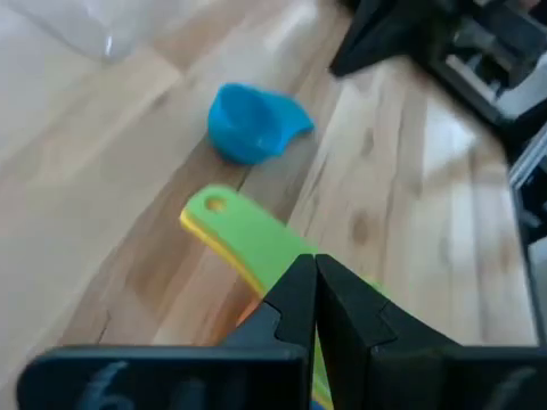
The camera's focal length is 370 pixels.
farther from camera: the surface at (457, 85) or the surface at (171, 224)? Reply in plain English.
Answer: The surface at (457, 85) lies farther out.
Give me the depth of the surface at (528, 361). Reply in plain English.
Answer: I'd estimate 3.5 cm.
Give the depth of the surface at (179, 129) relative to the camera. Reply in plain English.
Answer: That's 27.2 cm.
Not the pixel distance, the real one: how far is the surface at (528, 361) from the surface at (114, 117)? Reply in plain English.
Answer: About 25.9 cm.
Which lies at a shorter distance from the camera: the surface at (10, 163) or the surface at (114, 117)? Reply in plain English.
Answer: The surface at (10, 163) is in front.
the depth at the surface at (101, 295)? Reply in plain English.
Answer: Looks like 19.1 cm.
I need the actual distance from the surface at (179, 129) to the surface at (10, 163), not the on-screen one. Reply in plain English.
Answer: ~10.7 cm
